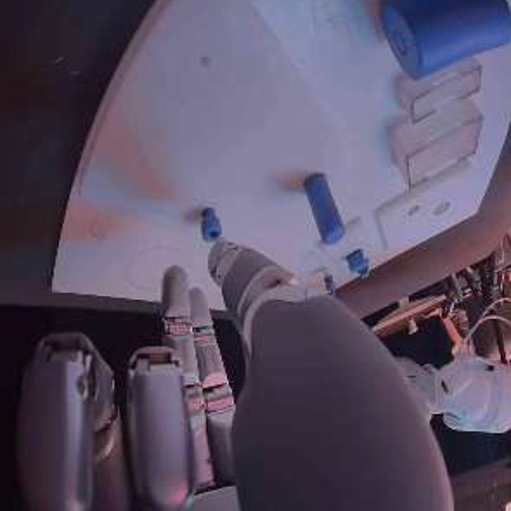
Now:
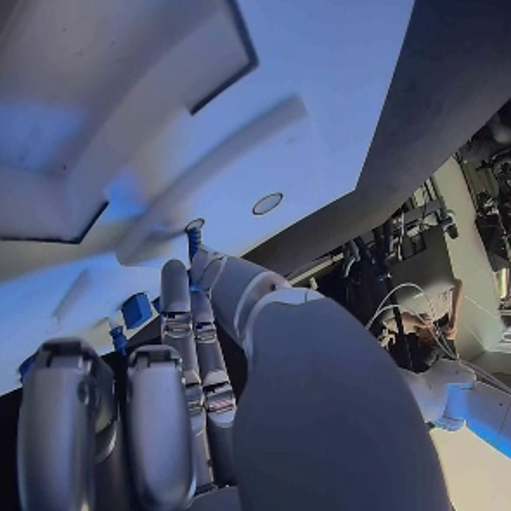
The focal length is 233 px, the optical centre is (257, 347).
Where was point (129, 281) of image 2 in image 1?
[366, 236]
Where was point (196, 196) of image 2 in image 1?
[425, 193]
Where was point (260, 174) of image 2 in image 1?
[447, 190]
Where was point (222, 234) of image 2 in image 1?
[415, 223]
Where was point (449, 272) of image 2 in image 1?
out of view
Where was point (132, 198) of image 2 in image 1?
[404, 184]
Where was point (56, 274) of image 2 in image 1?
[354, 208]
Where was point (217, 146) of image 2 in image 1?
[438, 173]
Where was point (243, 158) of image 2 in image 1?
[446, 180]
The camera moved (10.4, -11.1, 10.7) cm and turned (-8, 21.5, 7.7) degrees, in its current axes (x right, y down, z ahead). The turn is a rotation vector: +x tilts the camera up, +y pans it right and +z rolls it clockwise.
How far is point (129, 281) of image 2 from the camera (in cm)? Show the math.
Same point in image 1: (366, 236)
Lens distortion: too large to triangulate
Depth ≈ 14.4 cm
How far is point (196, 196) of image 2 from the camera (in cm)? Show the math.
Same point in image 1: (425, 193)
Lens distortion: too large to triangulate
Depth ≈ 9.8 cm
